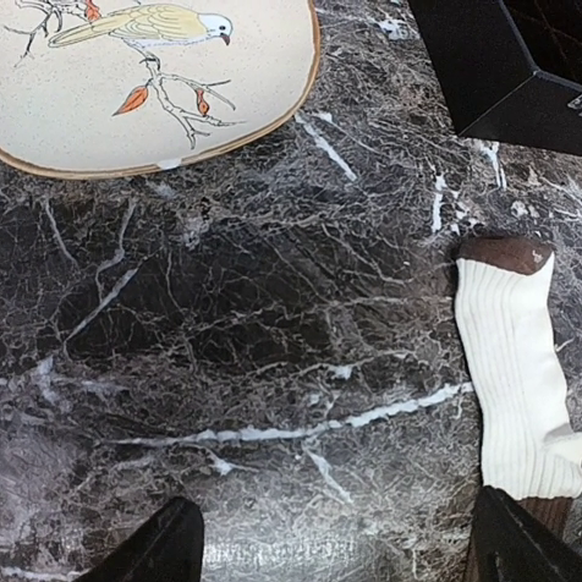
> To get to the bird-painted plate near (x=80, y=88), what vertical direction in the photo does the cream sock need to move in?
up
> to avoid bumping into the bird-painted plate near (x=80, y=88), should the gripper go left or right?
right
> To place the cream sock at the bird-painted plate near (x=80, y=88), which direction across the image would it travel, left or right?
left
